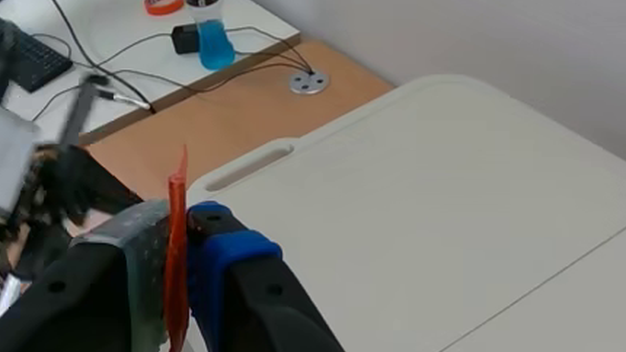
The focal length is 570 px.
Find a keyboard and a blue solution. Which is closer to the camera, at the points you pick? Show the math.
Keyboard: pixel (41, 64), depth: about 122.5 cm
Blue solution: pixel (216, 53), depth: about 111.3 cm
Comparison: 111.3 < 122.5
Closer: blue solution
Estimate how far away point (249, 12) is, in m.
1.251
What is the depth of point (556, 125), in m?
0.556
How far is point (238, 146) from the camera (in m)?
0.965
